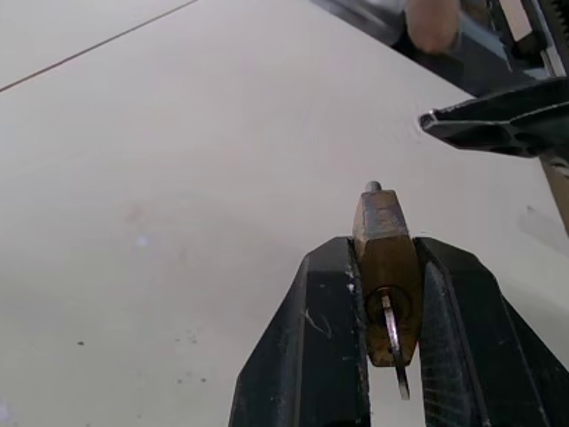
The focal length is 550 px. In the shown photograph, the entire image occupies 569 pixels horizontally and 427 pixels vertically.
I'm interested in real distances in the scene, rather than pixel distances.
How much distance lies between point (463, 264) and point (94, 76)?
29.2 cm

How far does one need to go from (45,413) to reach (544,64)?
0.610 feet

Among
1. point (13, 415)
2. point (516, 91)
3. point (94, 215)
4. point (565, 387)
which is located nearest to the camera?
point (565, 387)

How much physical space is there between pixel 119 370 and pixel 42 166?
108 millimetres

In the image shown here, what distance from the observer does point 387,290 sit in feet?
0.288

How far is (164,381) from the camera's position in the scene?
0.195 metres

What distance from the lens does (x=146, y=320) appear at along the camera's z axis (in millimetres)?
213

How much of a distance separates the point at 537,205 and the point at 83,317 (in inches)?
16.02

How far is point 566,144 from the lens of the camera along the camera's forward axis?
125 mm

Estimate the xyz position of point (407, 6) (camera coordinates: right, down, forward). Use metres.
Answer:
(0.199, -0.337, 0.879)

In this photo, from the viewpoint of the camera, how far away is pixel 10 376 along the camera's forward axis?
0.582ft

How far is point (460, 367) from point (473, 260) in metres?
0.025

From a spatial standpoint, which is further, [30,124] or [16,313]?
[30,124]

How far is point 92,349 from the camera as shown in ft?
0.640

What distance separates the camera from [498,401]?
5.9 centimetres

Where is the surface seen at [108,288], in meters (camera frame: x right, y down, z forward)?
(-0.067, 0.029, 0.218)

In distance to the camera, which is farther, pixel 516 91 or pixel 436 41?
pixel 436 41

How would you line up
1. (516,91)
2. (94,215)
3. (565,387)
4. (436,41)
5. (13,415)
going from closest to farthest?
1. (565,387)
2. (516,91)
3. (13,415)
4. (94,215)
5. (436,41)

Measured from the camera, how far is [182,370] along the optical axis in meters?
0.201

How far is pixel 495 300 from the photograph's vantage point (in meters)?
0.073

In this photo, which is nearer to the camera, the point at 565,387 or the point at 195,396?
the point at 565,387

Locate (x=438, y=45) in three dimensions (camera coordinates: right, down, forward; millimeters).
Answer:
(252, -277, 886)

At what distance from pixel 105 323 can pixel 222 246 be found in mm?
71
